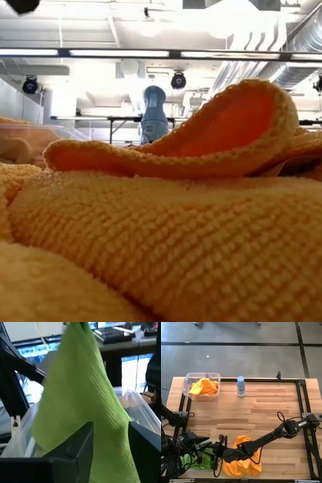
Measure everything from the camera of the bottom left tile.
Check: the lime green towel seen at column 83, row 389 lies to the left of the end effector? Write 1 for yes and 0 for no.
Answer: 1
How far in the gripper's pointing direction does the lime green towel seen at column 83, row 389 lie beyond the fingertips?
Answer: 1.8cm
